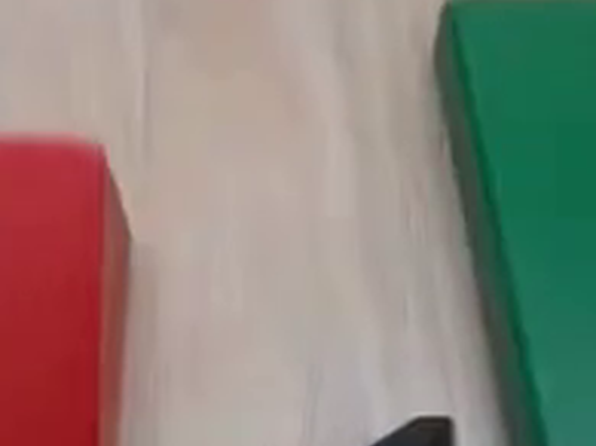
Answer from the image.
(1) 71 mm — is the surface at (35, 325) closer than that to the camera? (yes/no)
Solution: No.
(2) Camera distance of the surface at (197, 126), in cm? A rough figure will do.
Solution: 15 cm.
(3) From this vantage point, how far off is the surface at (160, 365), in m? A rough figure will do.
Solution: 0.13 m.
